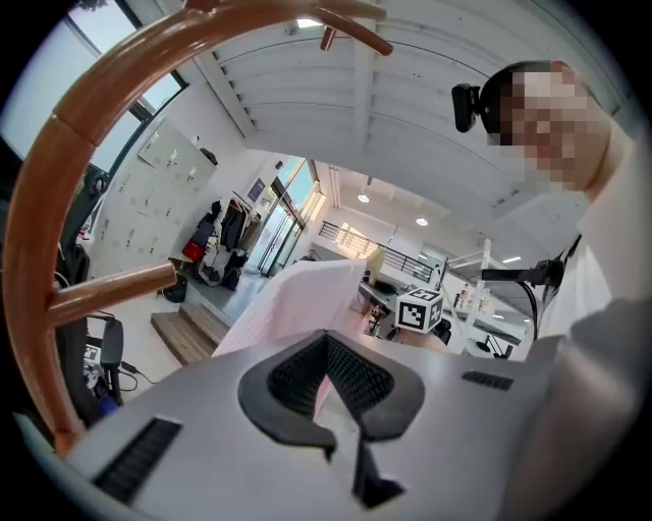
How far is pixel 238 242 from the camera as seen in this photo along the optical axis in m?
2.494

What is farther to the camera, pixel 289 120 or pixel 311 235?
pixel 311 235

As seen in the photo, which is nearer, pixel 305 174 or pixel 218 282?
pixel 218 282

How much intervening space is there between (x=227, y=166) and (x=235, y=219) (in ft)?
2.912

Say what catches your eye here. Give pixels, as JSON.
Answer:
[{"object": "rack", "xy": [45, 224]}]

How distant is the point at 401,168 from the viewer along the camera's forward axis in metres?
1.621

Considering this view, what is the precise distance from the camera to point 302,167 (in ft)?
14.863

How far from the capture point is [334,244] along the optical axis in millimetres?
6342

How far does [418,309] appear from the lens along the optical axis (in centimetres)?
25.0

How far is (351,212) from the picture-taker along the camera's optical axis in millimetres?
6358

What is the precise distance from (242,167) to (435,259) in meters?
7.043

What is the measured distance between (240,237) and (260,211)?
1.498 m

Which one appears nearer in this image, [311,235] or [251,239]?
[251,239]

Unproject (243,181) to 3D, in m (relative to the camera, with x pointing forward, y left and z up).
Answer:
(2.477, 1.500, 1.429)

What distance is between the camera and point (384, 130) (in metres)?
1.346

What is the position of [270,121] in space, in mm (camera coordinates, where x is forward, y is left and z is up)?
(1785, 824, 2068)

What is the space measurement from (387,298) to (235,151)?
298.5 cm

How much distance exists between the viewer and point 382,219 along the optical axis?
6.030 meters
